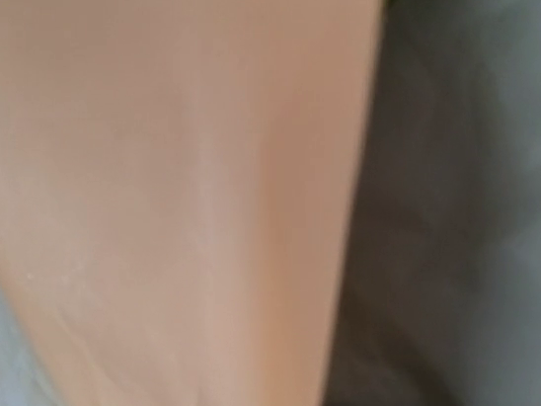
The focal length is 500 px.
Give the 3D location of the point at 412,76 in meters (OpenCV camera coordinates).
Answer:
(0.024, -0.022, 0.083)

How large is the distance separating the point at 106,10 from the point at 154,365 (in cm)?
9.7

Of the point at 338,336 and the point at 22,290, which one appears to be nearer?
the point at 338,336

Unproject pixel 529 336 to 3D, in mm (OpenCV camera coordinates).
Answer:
(40, 21, 72)

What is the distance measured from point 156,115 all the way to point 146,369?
0.064 metres

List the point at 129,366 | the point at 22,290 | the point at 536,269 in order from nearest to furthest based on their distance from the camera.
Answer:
the point at 536,269 → the point at 129,366 → the point at 22,290

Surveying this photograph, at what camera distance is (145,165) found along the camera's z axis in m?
0.125

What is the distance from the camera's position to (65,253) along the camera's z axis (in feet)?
0.460

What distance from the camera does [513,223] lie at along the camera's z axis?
0.074 meters

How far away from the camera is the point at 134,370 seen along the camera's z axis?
0.406 ft

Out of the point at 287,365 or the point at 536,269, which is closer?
the point at 536,269

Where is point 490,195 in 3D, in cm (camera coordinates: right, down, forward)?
(3.5, -0.1, 7.6)

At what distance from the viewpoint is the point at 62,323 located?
5.54 inches

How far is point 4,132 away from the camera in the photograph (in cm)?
16.1

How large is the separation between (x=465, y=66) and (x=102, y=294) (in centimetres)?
10.5

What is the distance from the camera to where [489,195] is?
0.250 ft

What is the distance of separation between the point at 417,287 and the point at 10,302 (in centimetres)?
13.7

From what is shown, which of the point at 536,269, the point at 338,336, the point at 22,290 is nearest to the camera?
the point at 536,269

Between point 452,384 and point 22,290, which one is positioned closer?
point 452,384

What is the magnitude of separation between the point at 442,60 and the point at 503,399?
2.22 inches

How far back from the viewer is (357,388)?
0.292 ft

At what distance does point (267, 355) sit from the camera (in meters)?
0.102
